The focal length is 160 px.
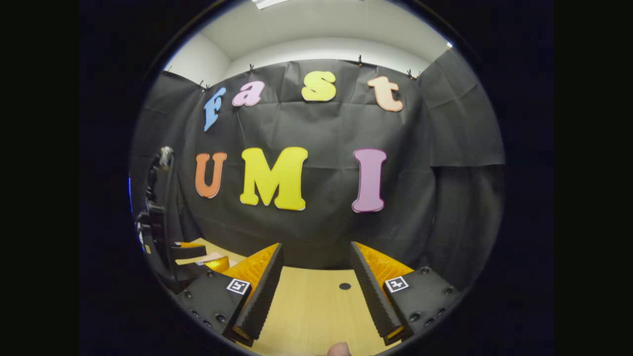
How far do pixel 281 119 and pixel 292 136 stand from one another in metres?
0.15

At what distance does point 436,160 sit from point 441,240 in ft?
1.88

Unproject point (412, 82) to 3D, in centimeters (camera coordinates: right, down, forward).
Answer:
(77.1, -90.3, 82.2)

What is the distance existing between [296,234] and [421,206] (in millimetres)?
732

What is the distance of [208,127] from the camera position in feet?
2.90

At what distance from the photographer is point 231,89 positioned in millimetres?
888

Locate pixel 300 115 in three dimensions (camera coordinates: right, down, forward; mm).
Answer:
(-99, -414, 794)

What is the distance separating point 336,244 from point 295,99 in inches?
37.65

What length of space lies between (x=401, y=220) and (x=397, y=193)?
18.0cm

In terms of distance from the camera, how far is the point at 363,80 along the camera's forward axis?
0.81 meters

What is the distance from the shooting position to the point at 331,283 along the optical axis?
59.6 centimetres

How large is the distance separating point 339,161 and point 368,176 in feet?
0.53

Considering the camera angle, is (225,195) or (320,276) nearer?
(320,276)

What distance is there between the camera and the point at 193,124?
2.952ft

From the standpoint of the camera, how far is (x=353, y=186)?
727mm

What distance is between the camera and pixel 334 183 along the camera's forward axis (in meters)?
0.73

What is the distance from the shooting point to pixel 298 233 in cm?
73.0

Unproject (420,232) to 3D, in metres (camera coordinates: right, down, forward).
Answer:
(0.637, 0.365, 0.752)

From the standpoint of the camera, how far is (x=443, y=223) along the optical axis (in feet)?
2.22

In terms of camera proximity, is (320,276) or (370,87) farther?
(370,87)

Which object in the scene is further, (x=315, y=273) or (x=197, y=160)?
(x=197, y=160)
